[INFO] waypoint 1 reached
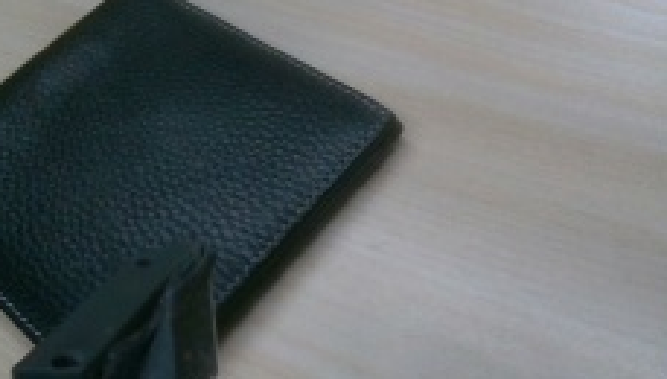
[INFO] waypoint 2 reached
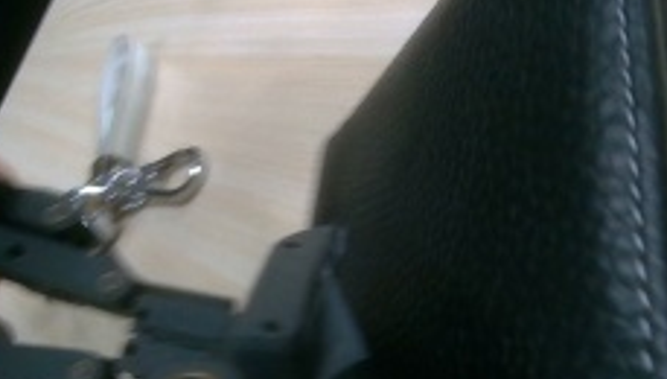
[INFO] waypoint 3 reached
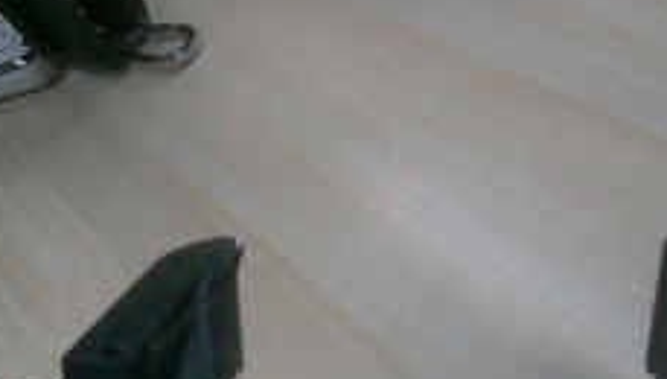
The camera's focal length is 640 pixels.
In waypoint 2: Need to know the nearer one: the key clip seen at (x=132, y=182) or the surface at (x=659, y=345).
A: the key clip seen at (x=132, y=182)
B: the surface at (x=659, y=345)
B
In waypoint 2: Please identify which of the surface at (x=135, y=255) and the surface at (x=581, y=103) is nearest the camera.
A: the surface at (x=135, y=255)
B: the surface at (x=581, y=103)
B
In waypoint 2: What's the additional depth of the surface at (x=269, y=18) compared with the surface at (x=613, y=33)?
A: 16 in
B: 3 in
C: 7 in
C
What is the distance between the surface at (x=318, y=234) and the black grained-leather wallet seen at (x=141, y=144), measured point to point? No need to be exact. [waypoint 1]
2 in
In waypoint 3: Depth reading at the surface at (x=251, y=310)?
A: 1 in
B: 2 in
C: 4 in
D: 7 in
D
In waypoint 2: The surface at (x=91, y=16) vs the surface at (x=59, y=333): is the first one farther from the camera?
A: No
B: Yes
B
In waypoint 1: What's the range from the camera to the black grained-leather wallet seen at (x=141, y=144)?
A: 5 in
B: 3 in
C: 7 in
C
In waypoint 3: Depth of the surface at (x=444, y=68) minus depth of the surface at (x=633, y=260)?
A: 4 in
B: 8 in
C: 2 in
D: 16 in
C
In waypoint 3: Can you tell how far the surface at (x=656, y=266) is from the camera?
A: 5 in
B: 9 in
A
